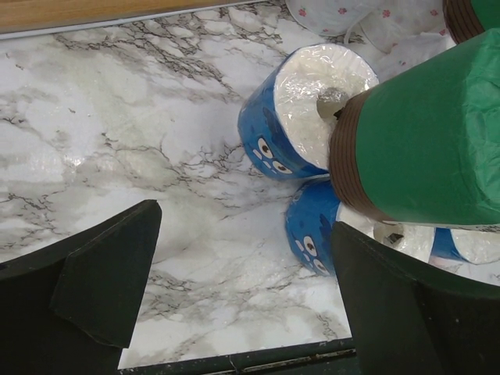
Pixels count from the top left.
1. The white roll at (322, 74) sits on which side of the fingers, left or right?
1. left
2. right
2. right
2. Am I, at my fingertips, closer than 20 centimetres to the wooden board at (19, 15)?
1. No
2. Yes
1. No
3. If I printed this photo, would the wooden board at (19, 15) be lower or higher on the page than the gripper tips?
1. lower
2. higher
2. higher
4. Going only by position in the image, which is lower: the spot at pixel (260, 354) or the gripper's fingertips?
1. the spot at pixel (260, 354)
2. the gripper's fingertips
1. the spot at pixel (260, 354)
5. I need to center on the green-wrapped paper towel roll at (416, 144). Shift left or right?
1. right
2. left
1. right
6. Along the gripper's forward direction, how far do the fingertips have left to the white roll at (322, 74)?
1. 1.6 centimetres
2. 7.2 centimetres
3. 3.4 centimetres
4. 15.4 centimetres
4. 15.4 centimetres
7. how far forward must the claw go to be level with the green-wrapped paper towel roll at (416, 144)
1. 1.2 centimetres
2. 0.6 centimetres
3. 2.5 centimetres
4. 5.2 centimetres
4. 5.2 centimetres
